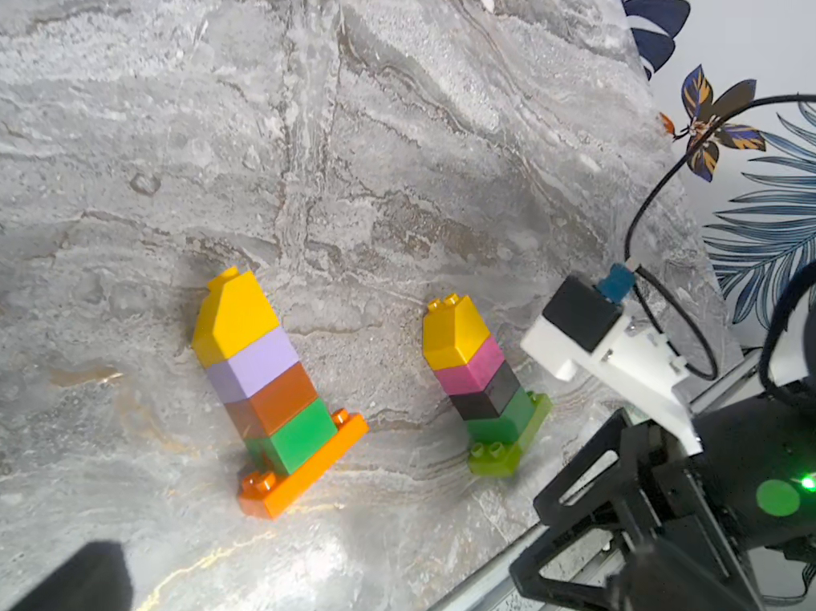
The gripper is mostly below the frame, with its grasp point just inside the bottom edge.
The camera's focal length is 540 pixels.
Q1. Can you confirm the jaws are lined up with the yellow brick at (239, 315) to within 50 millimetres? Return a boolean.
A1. False

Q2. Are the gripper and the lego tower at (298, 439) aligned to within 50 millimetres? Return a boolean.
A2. False

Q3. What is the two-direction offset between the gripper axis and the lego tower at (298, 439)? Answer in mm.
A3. left 39 / down 95

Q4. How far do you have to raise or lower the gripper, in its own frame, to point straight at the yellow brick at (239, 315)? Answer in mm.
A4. down 45

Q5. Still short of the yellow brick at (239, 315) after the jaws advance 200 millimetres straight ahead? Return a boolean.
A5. False

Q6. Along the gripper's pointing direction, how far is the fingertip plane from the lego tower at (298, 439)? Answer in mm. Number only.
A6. 131

